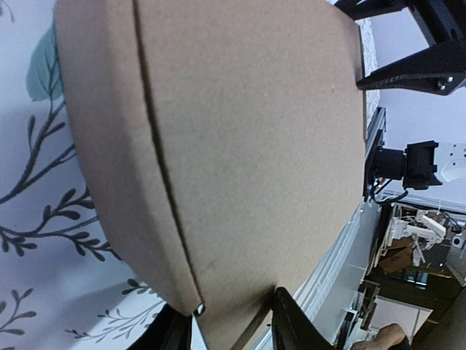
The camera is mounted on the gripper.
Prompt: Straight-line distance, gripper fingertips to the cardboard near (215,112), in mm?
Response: roughly 76 mm

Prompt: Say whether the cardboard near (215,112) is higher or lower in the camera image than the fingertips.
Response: higher

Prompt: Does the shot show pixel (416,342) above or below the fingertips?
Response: below

